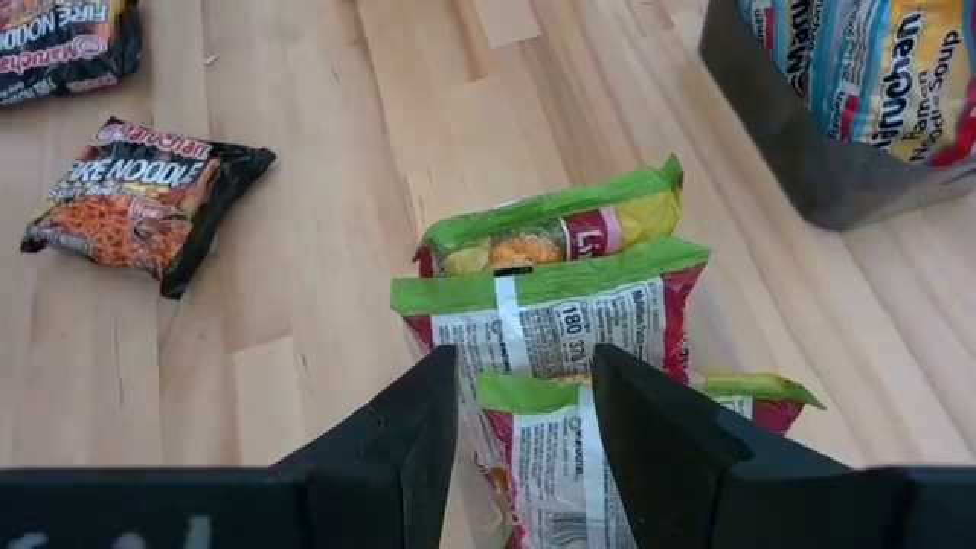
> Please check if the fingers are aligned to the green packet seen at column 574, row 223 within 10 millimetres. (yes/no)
No
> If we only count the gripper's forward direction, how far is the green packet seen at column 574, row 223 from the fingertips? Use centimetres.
8.8 centimetres
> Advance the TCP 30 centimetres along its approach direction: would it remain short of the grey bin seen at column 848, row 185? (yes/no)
No
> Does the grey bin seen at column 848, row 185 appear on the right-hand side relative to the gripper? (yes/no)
Yes
